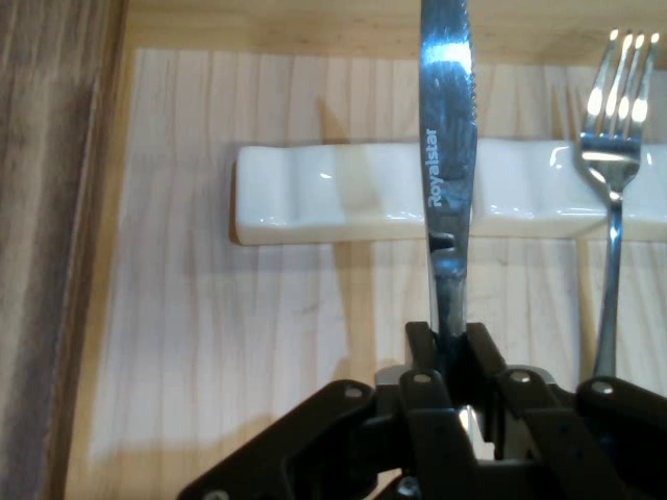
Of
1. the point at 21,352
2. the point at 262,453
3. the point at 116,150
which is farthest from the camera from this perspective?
the point at 116,150

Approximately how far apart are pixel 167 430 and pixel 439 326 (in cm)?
14.3

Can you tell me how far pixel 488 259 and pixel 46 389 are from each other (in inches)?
7.77

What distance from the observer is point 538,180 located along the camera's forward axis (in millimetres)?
286

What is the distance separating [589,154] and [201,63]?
0.190 metres

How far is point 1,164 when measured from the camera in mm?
180

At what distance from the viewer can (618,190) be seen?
281 mm

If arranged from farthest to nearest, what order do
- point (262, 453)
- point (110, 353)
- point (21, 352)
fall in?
1. point (110, 353)
2. point (21, 352)
3. point (262, 453)

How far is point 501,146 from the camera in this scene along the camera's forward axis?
0.957 feet

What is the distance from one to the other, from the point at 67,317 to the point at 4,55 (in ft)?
0.277

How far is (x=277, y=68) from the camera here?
31.8cm

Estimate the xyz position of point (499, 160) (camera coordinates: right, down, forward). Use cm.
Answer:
(7.5, -4.0, 28.8)

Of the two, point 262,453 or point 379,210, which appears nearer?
point 262,453

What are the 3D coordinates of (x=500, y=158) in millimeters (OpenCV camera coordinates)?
(76, -41, 288)

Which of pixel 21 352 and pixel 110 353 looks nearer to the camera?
pixel 21 352

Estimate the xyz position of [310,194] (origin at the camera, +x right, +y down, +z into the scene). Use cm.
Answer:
(-1.1, -2.5, 27.9)

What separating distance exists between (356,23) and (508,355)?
168mm

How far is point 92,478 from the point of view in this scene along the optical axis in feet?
0.837

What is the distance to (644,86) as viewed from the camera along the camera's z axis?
284 millimetres

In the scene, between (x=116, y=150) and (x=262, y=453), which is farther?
(x=116, y=150)

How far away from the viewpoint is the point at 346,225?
277 mm

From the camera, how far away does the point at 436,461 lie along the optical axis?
3.97 inches
